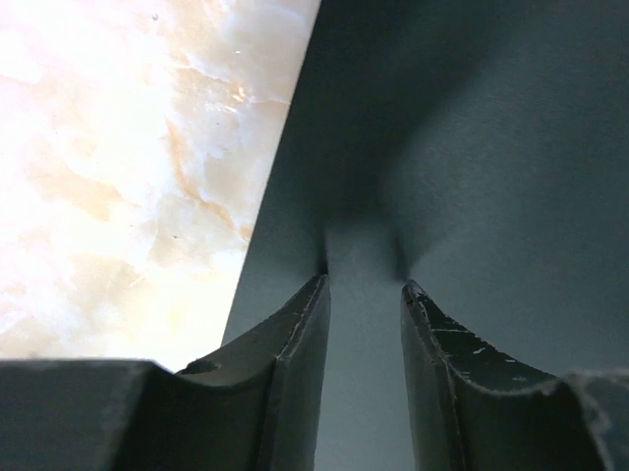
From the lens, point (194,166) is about 0.13 m away.
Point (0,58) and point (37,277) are 0.07 m apart.
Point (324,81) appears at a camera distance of 0.12 m.
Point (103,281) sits 0.16 m from the camera.
